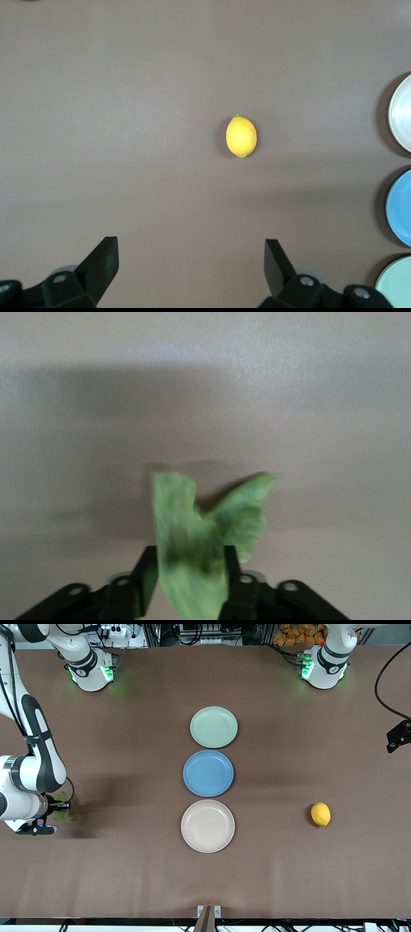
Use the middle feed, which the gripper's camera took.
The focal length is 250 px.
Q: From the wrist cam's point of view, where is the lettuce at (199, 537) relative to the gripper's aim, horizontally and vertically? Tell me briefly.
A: 0.006 metres right and 0.016 metres up, roughly.
